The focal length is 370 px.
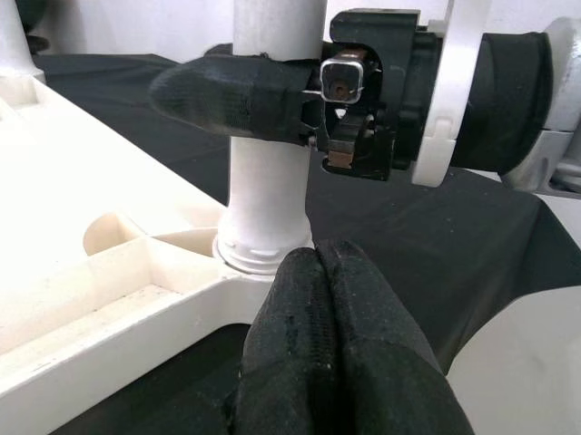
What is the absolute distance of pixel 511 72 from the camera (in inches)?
4.40

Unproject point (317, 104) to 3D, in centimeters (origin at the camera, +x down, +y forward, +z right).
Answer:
(-3.7, 12.1, 0.8)

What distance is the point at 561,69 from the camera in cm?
10.7

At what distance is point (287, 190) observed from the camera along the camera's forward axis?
168 mm

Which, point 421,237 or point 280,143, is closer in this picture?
point 280,143

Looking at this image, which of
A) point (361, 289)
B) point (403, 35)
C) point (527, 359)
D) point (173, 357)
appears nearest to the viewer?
point (361, 289)

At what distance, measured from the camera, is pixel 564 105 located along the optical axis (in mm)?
109

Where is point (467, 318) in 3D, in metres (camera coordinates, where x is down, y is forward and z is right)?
(0.071, 0.259, 0.124)

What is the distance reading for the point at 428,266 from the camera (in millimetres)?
285

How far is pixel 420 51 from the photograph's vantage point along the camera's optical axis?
113 millimetres

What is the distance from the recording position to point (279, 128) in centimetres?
12.7

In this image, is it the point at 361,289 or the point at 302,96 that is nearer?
the point at 361,289

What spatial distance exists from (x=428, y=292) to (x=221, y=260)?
154 mm

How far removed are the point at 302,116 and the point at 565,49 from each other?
0.079m

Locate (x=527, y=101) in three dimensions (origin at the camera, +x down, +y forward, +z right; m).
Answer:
(-0.035, 0.112, 0.072)

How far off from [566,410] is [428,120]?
0.637m

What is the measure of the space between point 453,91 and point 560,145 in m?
0.040

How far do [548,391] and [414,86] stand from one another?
2.045 ft

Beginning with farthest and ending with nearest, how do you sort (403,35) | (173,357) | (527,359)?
(527,359), (173,357), (403,35)

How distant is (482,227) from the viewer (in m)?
0.352

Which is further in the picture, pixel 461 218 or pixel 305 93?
pixel 461 218

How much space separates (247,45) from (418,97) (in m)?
0.061

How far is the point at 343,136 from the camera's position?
120mm
